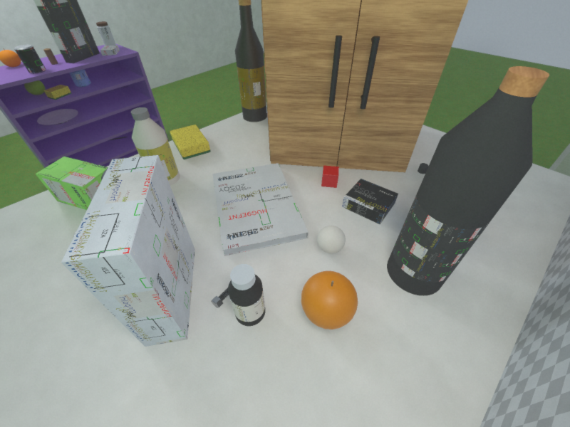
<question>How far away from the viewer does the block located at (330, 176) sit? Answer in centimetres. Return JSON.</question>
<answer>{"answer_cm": 59.7}</answer>
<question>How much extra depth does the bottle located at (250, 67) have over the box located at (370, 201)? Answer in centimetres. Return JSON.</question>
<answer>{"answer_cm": 19.3}</answer>
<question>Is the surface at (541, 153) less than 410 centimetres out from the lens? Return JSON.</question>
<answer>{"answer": true}</answer>
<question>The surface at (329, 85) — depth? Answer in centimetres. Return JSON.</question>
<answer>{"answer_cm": 53.4}</answer>
